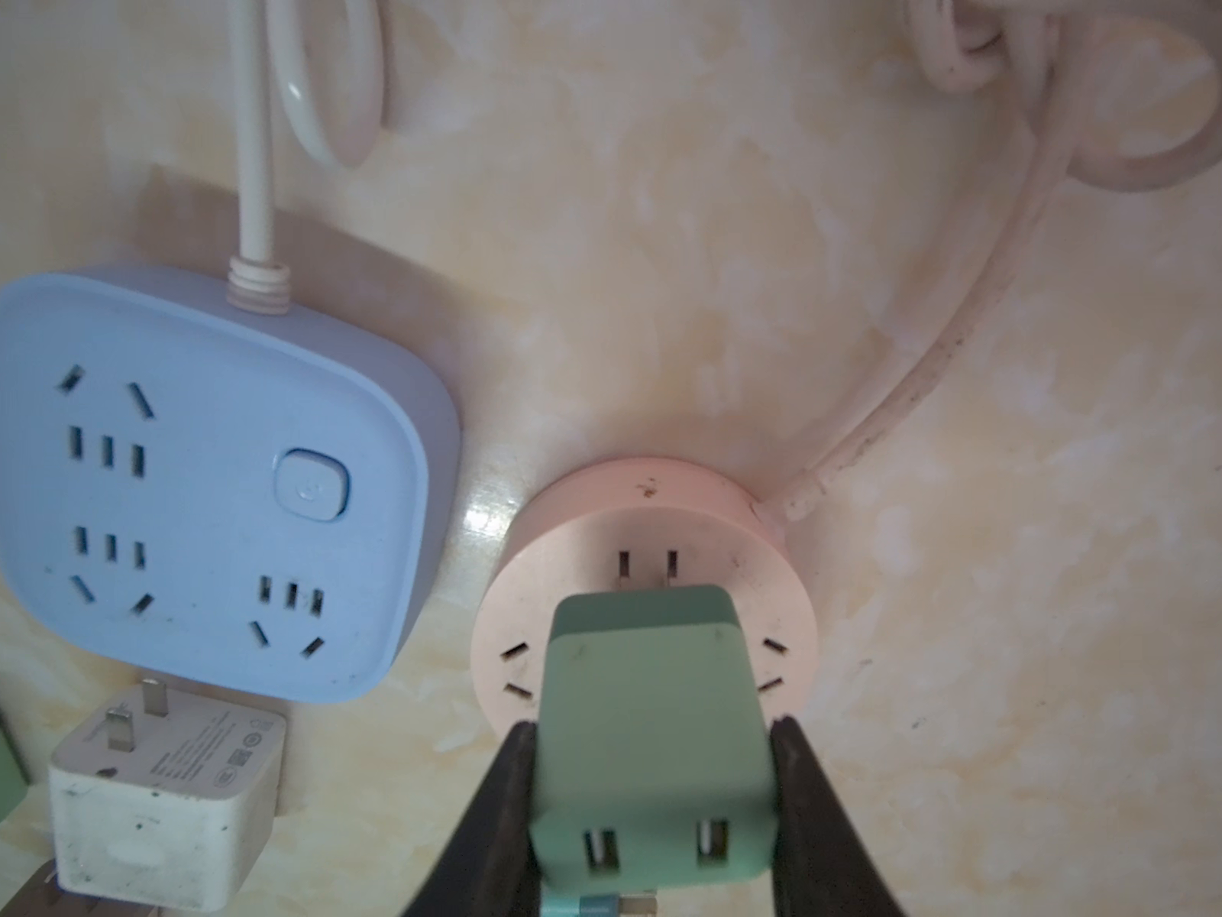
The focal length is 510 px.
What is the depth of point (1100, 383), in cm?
15.3
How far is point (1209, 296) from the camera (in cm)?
14.5
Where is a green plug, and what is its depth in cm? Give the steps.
Pixel: (657, 775)
Endpoints: (537, 748), (765, 730)
Span in pixels = sqrt((765 - 537)**2 + (748 - 730)**2) = 229 px
Physical span ~ 3.8 cm
Distance from the camera = focal length * physical span / span in pixels = 510 * 3.8 / 229 = 8.5 cm
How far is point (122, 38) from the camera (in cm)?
11.4
